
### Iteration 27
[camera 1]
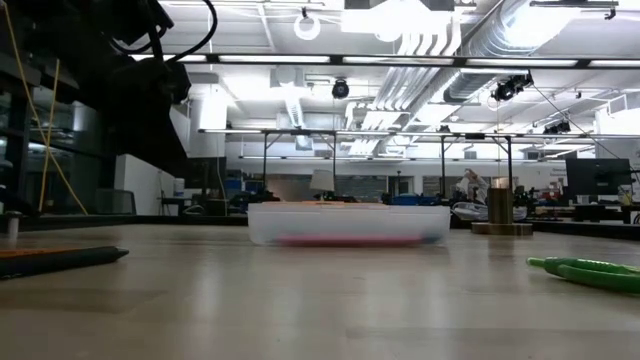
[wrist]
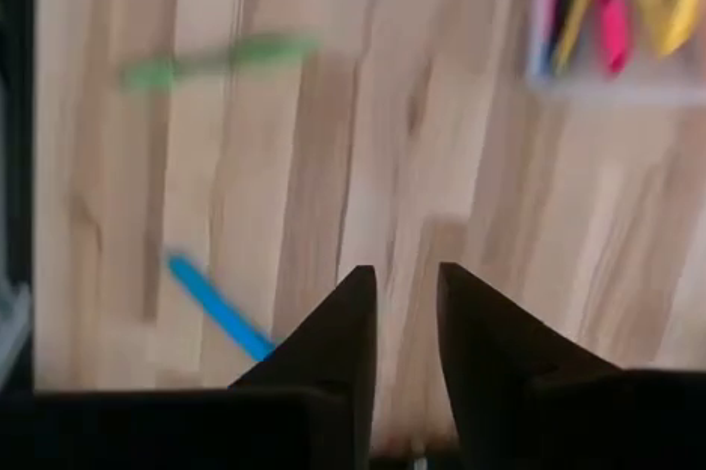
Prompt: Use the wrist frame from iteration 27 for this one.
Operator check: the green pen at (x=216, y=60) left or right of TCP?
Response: It's left for the green pen at (x=216, y=60).


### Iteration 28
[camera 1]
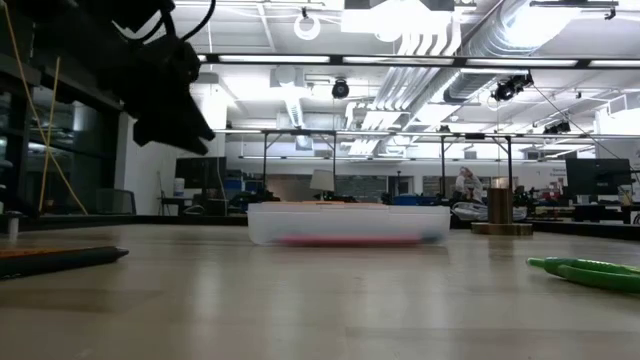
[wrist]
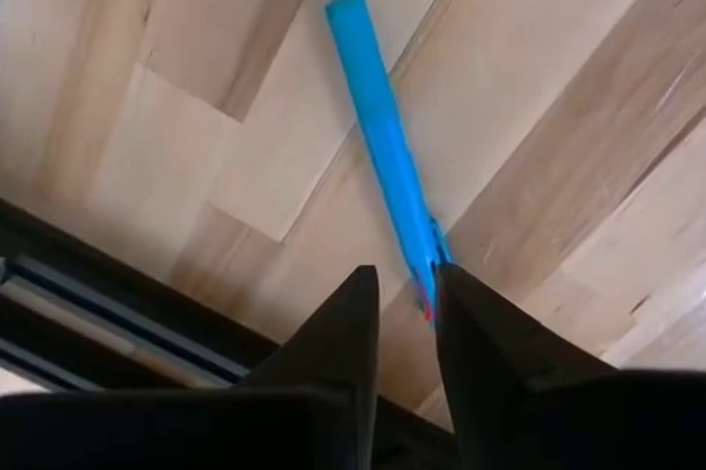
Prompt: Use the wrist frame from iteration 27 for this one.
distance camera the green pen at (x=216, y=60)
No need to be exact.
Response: About 33 centimetres.


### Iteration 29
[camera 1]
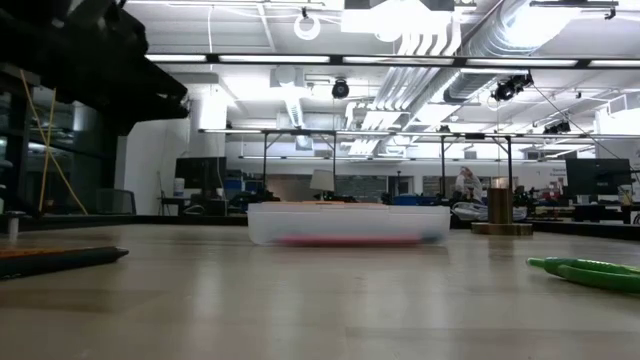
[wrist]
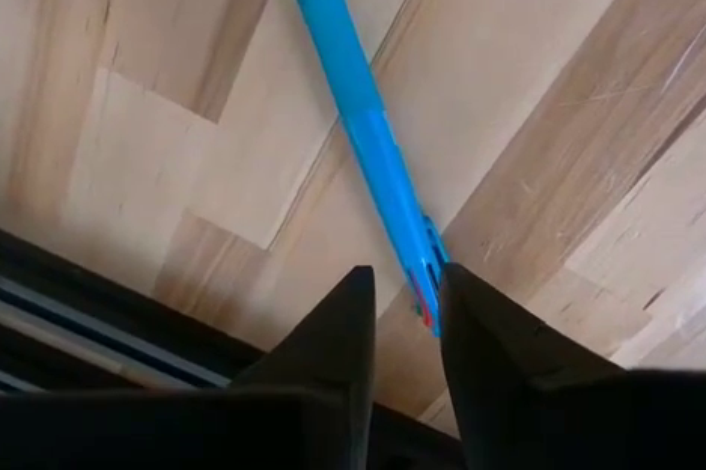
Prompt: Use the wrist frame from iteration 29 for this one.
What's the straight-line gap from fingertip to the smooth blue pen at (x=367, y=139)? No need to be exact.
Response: Estimated at 6 centimetres.

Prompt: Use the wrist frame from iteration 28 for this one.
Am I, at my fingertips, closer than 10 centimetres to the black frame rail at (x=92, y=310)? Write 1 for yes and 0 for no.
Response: 0

